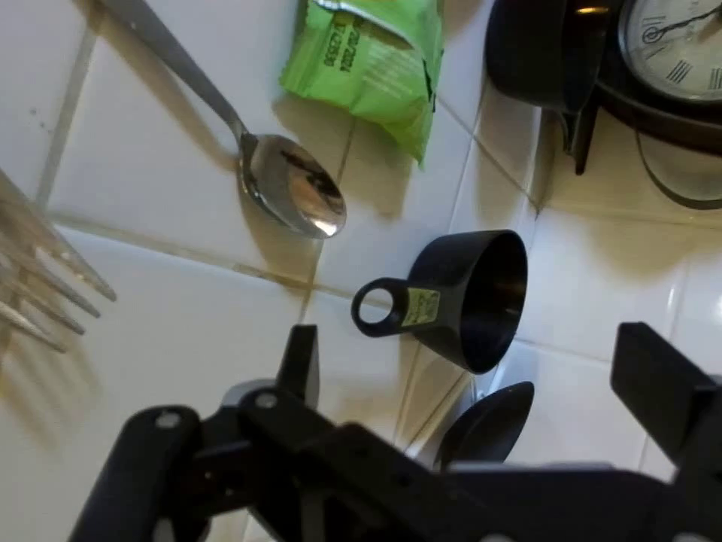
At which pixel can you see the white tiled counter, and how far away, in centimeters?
(180, 339), 18.2 centimeters

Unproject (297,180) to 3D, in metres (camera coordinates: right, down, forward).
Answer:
(-0.022, -0.032, 0.194)

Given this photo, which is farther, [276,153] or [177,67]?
[276,153]

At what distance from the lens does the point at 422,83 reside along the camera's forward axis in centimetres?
22.2

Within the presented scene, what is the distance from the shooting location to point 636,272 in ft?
1.339

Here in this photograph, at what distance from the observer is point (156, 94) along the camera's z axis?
15.9 cm

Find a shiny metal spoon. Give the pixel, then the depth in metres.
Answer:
(291, 184), 0.193 metres

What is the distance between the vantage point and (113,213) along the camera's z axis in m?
0.156

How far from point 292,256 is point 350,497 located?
0.143 metres

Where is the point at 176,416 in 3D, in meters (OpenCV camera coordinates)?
(-0.036, 0.028, 0.107)

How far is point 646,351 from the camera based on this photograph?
14.1 centimetres

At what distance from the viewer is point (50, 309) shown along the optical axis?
0.145 m

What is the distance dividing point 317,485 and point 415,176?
21.3 cm

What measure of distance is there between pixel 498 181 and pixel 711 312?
0.174m

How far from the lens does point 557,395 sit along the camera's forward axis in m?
0.425

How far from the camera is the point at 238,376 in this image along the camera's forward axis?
0.678 feet

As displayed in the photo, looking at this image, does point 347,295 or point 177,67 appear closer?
point 177,67

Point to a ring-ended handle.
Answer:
[391,318]

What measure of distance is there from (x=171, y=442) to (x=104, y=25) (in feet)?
0.358

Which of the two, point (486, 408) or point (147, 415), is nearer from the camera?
point (147, 415)
